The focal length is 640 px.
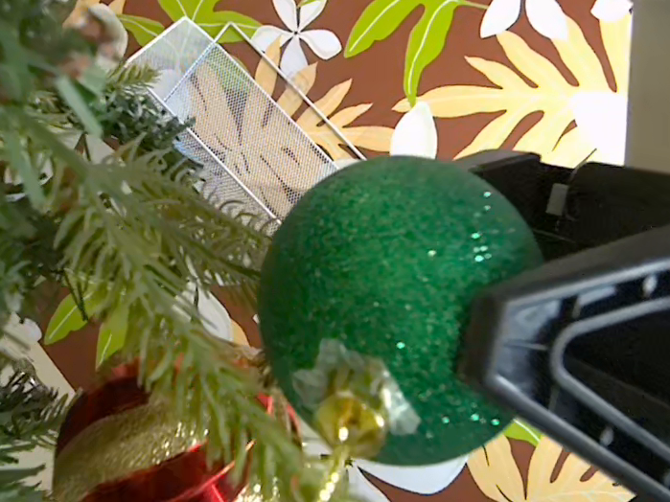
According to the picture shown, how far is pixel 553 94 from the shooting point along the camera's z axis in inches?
29.57

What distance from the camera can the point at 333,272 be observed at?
0.364 feet

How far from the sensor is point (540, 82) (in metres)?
0.751

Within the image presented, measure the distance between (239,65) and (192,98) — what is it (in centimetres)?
6.8

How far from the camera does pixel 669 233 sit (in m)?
0.120

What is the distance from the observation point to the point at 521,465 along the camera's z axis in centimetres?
77.3

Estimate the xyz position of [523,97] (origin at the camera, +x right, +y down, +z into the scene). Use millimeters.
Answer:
(209, -165, 753)

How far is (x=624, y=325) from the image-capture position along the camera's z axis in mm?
144

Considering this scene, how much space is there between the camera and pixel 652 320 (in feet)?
0.466

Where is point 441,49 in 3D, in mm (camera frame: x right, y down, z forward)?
(118, -220, 754)

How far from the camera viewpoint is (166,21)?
0.765m

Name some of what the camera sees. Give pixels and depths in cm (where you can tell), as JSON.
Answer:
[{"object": "green glitter ball", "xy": [388, 291], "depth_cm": 10.8}, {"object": "red-and-gold ball", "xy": [158, 501]}]
